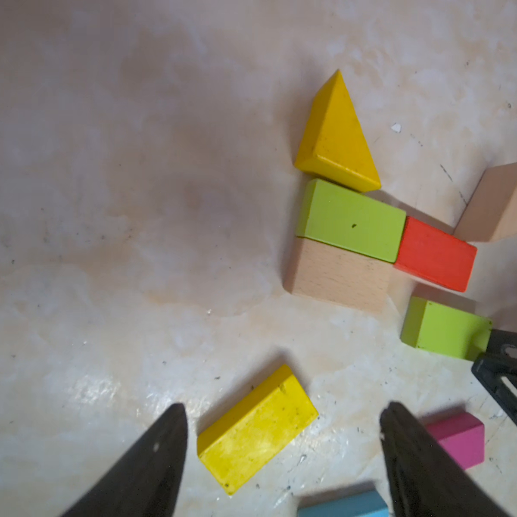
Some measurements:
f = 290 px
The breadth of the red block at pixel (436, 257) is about 3.0 cm.
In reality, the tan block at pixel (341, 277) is 2.8 cm wide.
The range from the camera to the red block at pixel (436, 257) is 18.1 cm.
